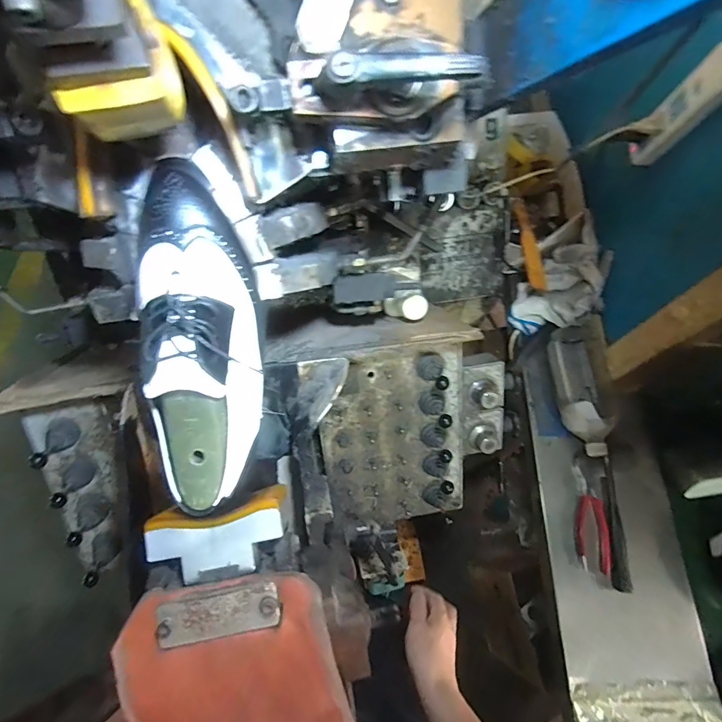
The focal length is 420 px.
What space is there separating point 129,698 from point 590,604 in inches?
26.73

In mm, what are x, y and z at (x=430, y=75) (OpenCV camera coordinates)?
(39, -163, 247)

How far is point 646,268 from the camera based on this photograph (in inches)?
27.66

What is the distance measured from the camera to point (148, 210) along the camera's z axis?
1.086ft

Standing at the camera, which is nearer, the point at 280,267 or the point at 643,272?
the point at 280,267

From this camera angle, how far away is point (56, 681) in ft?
3.743

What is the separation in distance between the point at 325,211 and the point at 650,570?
0.759m

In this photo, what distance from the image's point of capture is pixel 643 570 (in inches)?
27.41

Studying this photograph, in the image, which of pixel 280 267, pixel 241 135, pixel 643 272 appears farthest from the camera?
pixel 643 272

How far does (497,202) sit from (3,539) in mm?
1843

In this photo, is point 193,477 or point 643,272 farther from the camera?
point 643,272

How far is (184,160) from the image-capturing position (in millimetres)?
353

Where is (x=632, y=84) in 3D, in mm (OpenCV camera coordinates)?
(568, -578, 920)

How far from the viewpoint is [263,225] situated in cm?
38.3

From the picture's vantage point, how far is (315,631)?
0.293 metres

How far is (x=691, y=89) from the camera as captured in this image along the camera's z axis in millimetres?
585

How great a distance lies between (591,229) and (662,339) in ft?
0.855

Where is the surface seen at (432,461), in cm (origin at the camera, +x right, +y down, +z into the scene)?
(12.1, 17.3, 71.7)

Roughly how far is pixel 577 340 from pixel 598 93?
0.576 meters

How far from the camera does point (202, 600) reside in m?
0.292

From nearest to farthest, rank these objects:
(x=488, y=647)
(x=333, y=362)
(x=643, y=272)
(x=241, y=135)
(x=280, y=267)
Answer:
(x=241, y=135) → (x=280, y=267) → (x=333, y=362) → (x=643, y=272) → (x=488, y=647)

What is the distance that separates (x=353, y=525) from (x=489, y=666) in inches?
46.66

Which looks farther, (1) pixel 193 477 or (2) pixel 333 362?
(2) pixel 333 362
